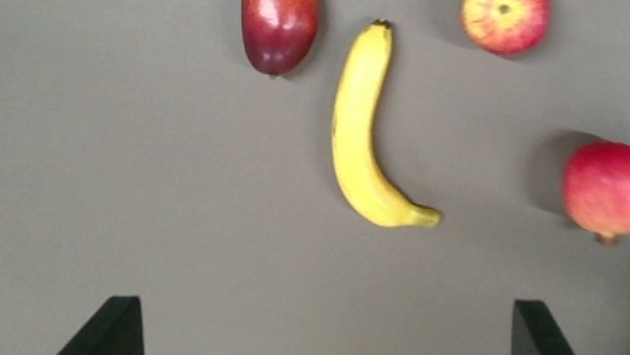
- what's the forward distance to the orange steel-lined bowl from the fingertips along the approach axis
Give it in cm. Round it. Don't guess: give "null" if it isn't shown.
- null
- Does the TCP fall short of the banana at pixel column 366, row 127 after 20 centimetres along its heading? Don't guess: give "null" if it isn't shown.
- Yes
